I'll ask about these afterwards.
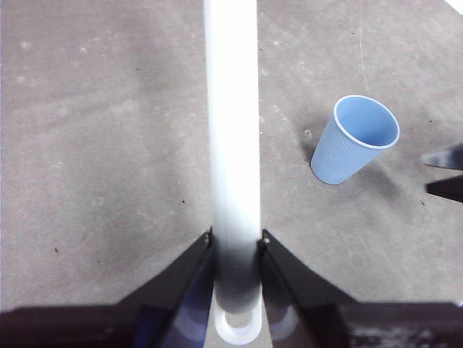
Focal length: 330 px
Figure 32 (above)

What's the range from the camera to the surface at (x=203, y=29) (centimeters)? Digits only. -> 61
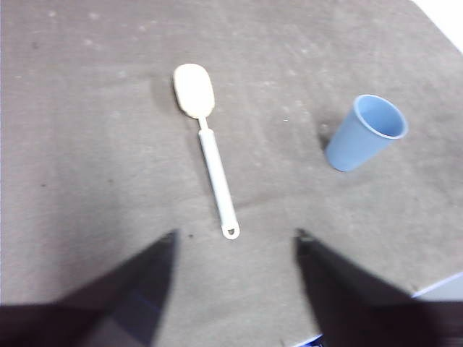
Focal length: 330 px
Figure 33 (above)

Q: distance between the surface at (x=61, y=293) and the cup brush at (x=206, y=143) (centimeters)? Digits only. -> 25
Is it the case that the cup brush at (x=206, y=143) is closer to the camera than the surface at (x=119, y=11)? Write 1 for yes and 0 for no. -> 1
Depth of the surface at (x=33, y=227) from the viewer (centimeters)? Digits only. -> 36
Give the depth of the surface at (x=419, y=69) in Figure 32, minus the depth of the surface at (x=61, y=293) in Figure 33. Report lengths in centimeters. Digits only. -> 34
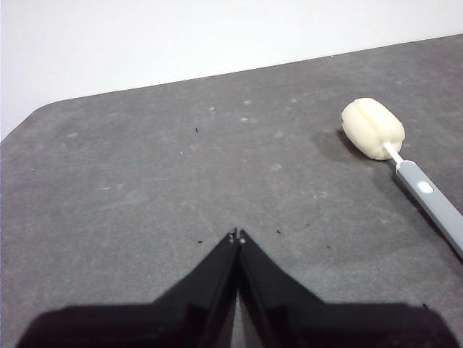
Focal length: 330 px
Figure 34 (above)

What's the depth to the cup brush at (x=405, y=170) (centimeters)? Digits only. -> 32
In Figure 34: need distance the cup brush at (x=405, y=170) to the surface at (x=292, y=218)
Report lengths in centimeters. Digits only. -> 12
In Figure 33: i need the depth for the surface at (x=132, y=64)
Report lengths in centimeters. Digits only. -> 54
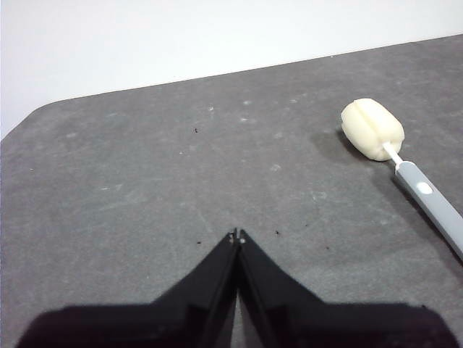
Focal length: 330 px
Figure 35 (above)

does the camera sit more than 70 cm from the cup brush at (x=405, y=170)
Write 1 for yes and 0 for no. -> 0
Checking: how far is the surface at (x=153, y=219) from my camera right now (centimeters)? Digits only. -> 34
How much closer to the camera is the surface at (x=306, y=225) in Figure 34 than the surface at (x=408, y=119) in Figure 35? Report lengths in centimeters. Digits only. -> 15
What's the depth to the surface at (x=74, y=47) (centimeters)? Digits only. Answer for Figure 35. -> 67
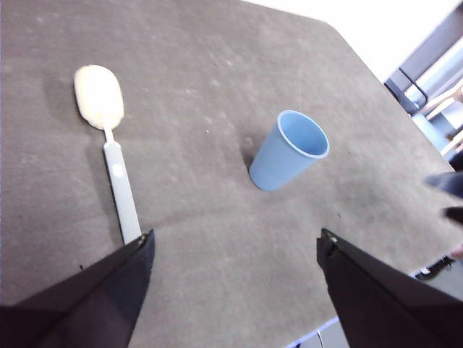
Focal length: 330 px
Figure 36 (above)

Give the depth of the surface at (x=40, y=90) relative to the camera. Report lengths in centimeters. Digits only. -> 43
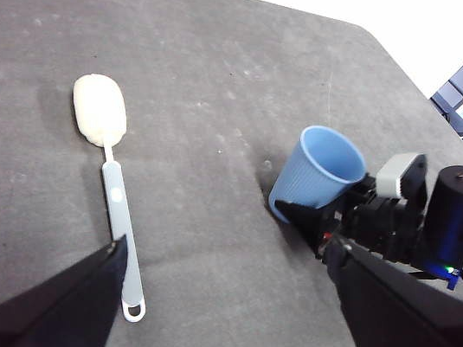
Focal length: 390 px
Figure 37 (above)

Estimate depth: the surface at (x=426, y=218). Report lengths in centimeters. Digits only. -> 39
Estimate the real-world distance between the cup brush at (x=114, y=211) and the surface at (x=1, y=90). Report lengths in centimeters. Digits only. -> 20
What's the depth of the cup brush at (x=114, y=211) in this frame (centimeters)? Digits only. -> 39
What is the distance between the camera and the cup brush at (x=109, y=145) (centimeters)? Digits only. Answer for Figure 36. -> 40
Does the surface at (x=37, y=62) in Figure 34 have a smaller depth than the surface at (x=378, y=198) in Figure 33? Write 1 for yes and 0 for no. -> 0
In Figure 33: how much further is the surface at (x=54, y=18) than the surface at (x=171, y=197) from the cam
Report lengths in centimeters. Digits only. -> 12
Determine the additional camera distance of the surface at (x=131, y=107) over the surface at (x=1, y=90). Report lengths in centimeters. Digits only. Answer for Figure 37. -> 8
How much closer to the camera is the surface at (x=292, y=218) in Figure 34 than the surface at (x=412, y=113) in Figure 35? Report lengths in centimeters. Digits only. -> 15
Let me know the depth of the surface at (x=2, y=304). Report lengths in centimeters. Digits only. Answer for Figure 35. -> 27
